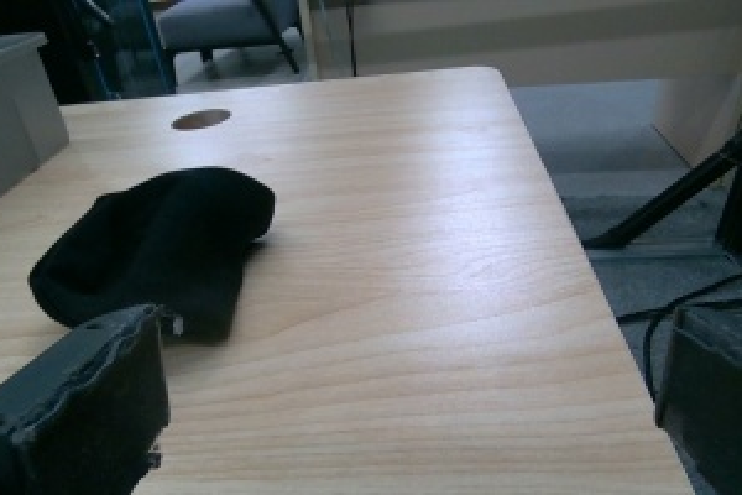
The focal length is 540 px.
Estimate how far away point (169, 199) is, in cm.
22.0
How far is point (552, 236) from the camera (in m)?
0.243
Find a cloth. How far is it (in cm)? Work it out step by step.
Position in the image: (159, 248)
Opposite edges: (60, 237), (249, 259)
Apparent span = sqrt((249 - 60)^2 + (259 - 237)^2) = 190 px
True span ≈ 7.6 cm
Distance = focal length * true span / apparent span = 540 * 7.6 / 190 = 21.6 cm
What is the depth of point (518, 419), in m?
0.163
